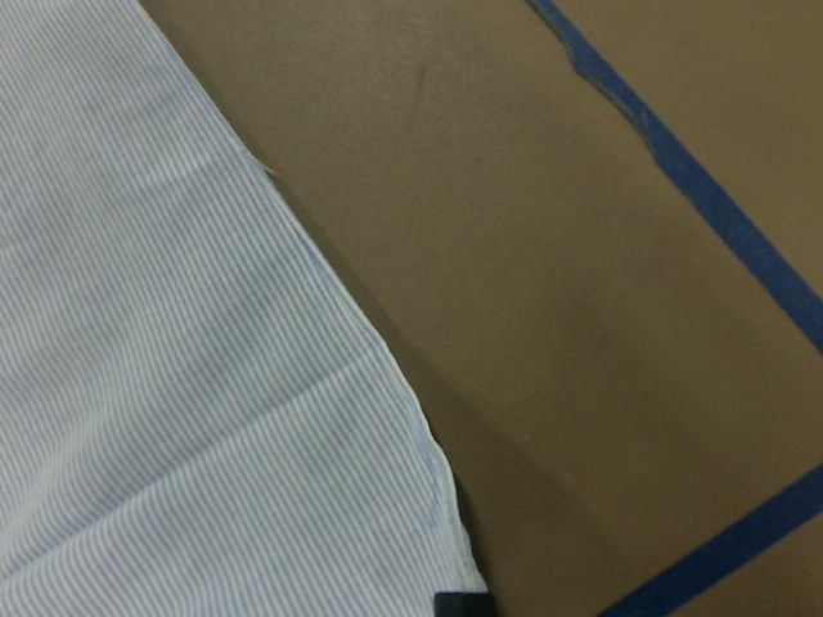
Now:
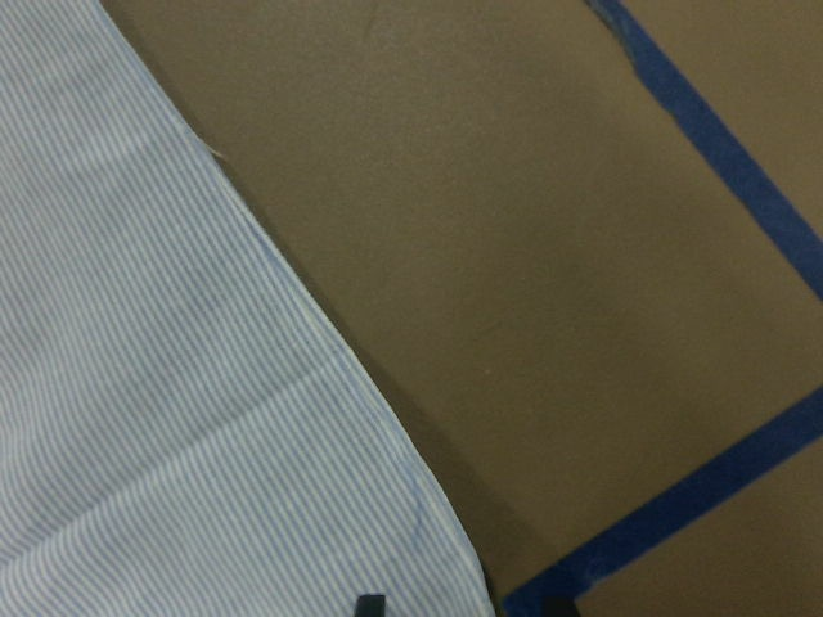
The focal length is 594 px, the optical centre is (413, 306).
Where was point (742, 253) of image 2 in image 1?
[761, 327]
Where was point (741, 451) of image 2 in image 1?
[766, 513]
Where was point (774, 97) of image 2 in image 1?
[786, 180]
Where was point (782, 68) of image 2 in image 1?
[792, 154]
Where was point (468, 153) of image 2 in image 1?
[503, 236]
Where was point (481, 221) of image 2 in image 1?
[517, 298]
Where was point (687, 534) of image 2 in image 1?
[717, 591]
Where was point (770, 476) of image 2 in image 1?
[795, 536]
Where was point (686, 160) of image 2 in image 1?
[705, 240]
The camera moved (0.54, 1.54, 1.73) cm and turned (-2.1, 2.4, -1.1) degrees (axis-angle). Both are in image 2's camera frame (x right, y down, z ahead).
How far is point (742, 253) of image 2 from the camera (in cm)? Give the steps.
Match in image 1: (761, 327)
Lens distortion: small
Without the rotation = (761, 327) rotated by (2.1, -2.4, 1.1) degrees = (728, 311)
Disparity in y = 311 - 253 = 58 px
Pixels from centre = 311 - 306 = 5 px
Depth = (focal length * move down - pixels from centre * move ahead) / disparity = (594 * 1.54 - 5 * 1.73) / 58 = (914.76 - 8.65) / 58 = 906.11 / 58 = 15.6 cm
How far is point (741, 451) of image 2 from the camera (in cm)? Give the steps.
Match in image 1: (766, 513)
Lens distortion: small
Without the rotation = (766, 513) rotated by (2.1, -2.4, 1.1) degrees = (726, 491)
Disparity in y = 491 - 451 = 40 px
Pixels from centre = 491 - 306 = 185 px
Depth = (focal length * move down - pixels from centre * move ahead) / disparity = (594 * 1.54 - 185 * 1.73) / 40 = (914.76 - 320.05) / 40 = 594.71 / 40 = 14.9 cm
